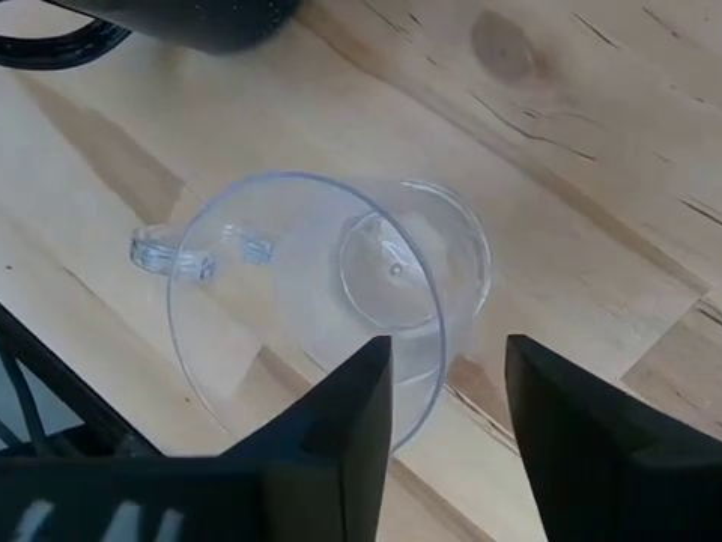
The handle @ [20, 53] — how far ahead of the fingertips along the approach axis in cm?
9 centimetres
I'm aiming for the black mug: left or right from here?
left
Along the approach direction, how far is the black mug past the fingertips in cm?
9 centimetres
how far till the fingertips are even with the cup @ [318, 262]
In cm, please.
10 centimetres
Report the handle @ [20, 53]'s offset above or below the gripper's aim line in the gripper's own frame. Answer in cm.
7 centimetres up
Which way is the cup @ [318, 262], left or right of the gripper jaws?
left
